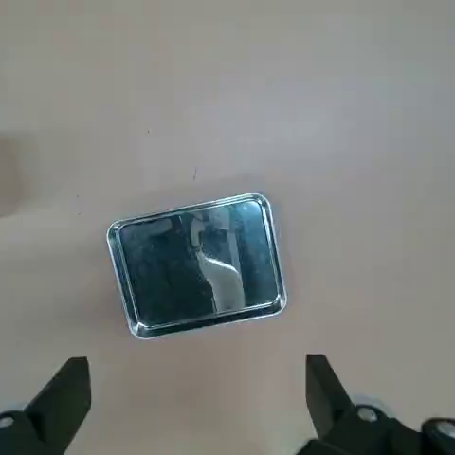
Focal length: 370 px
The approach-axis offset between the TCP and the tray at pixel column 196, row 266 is 0.442 meters.
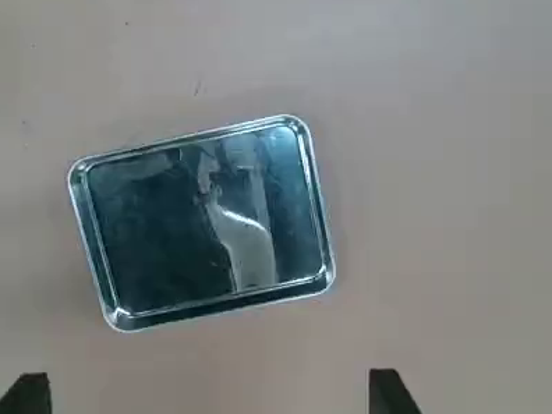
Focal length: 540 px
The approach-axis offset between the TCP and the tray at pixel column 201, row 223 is 0.440 meters.
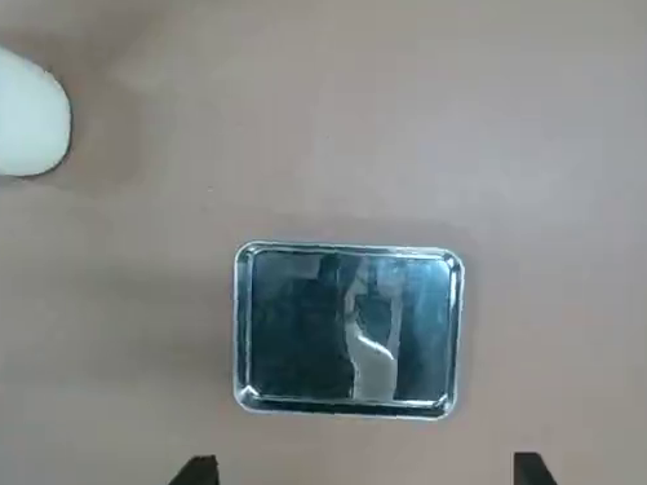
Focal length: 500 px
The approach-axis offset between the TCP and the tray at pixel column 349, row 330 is 0.434 meters.
